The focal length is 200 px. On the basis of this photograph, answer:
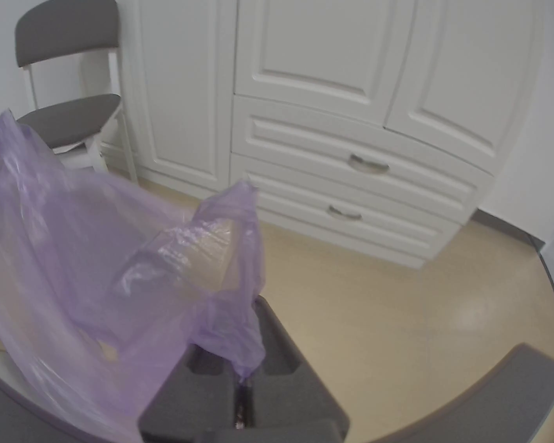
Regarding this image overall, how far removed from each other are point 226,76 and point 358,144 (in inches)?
15.43

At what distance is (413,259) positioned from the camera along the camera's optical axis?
0.719 m

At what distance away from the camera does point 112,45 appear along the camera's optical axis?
34.9 cm

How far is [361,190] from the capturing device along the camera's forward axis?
58.4 cm

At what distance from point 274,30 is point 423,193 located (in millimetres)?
580

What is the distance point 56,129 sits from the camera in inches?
9.31

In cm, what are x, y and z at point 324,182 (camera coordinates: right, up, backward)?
(14.3, 11.1, -59.8)

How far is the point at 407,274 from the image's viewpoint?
733mm

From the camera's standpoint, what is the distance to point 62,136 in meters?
0.230

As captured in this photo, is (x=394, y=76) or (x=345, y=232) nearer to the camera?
(x=394, y=76)

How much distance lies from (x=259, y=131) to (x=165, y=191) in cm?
52.4

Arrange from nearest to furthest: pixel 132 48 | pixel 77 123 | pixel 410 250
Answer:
pixel 77 123 < pixel 132 48 < pixel 410 250

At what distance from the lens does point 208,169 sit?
67.3 centimetres

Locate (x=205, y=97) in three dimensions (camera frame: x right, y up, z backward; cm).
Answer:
(-19.6, 35.5, -49.0)

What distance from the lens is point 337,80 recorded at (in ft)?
1.321

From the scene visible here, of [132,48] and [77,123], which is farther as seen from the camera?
[132,48]

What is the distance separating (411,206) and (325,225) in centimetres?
28.2

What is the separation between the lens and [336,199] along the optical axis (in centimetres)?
62.8

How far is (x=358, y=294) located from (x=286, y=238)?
30.8cm

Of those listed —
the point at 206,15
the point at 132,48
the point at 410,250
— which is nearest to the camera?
the point at 206,15

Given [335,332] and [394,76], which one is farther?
[335,332]

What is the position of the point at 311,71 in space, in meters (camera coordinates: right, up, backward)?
(0.095, 0.342, -0.401)

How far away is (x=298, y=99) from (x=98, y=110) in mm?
516
